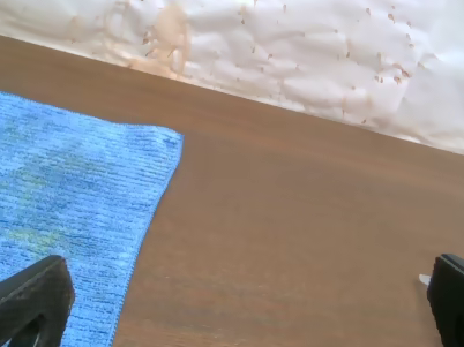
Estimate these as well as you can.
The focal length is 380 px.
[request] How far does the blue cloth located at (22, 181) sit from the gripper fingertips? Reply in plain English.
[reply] From the end effector fingertips to the blue cloth located at (22, 181) it is 11.8 in.
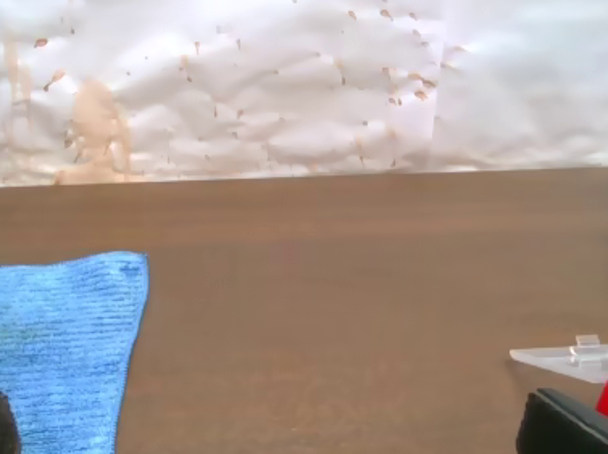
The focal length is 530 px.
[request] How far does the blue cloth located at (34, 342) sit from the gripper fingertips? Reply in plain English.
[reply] From the end effector fingertips to the blue cloth located at (34, 342) it is 12.1 in.
